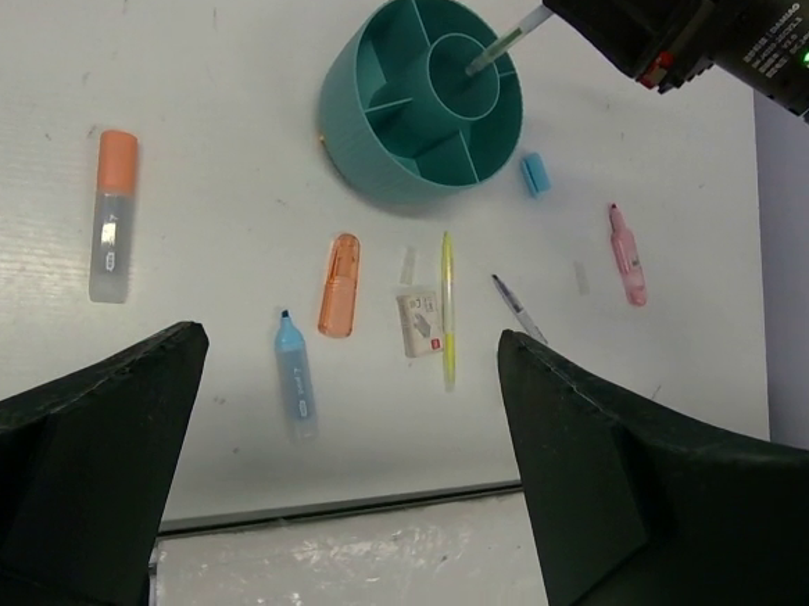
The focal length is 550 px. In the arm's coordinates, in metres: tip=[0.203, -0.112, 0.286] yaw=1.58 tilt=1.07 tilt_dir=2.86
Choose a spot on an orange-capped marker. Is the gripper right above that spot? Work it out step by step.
Orange-capped marker: pixel (118, 147)
Where the gripper would land: (188, 339)
Error right in the image ≈ -0.055 m
Error up in the image ≈ 0.132 m
Image right, in the arm's axes = (cos(yaw), sin(yaw)) = (cos(1.58), sin(1.58)) = (-0.009, 1.000)
Image up, in the arm's axes = (-sin(yaw), cos(yaw)) = (-1.000, -0.009)
Move = error right · image right + error up · image up = -0.055 · (-0.009, 1.000) + 0.132 · (-1.000, -0.009) = (-0.132, -0.056) m
New position = tip + move = (0.203, -0.112) + (-0.132, -0.056) = (0.071, -0.168) m
Distance to move = √((-0.132)² + (-0.056)²) = 0.143 m
Lined up (within 0.02 m)? 0.143 ≥ 0.02, so no
